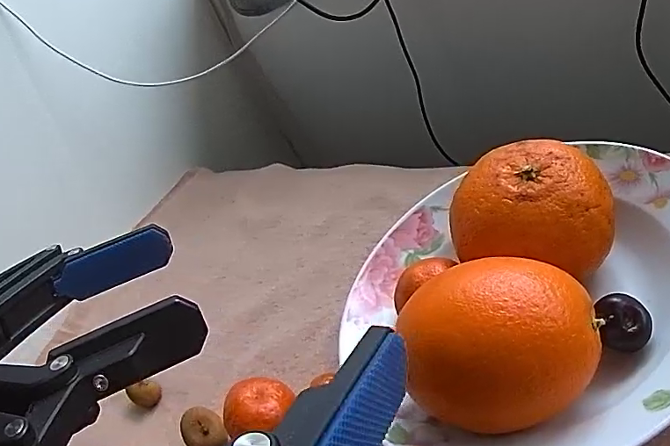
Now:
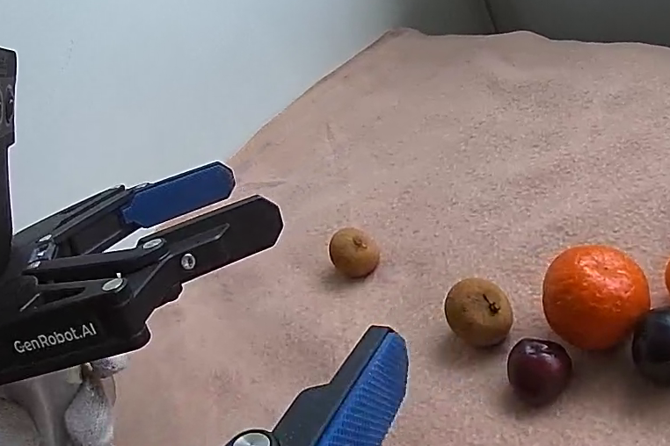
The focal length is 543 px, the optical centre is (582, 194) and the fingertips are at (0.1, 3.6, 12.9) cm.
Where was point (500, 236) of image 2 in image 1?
[227, 367]
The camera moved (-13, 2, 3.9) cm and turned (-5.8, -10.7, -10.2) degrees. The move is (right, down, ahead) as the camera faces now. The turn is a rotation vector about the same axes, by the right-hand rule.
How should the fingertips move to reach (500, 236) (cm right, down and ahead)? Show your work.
Match in image 1: (227, 367)
Lens distortion: too large to triangulate
Estimated depth ≈ 26.2 cm
Right of the camera = (x − centre x) × depth ÷ focal length = (500 − 582) × 26.2 ÷ 543 = -4.0 cm
Down from the camera = (y − centre y) × depth ÷ focal length = (236 − 194) × 26.2 ÷ 543 = 2.0 cm
Offset = (right, down, depth) − fingertips = (-4.0, 2.0, 26.2) − (0.1, 3.6, 12.9) = (-4.1, -1.6, 13.3) cm
Between the fingers? no
